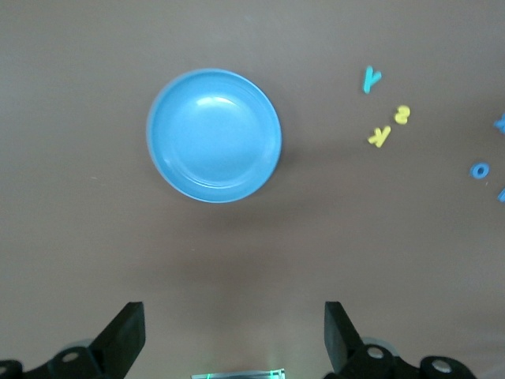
The side of the gripper that the blue plate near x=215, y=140 is on is the left.
Seen from the hand camera, aiming at the blue plate calls for a shift up.
The blue plate appears at a camera distance of 471 mm.
